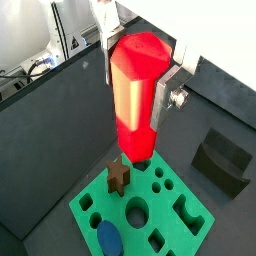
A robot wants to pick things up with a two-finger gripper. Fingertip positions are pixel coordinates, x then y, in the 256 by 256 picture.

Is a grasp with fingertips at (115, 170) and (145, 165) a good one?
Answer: No

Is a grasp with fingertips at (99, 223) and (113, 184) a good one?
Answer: No

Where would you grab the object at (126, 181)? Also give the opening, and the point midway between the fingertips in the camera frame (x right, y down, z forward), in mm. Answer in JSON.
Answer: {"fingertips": [[103, 182], [134, 176]], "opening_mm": 72, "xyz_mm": [-14, 86, 359]}

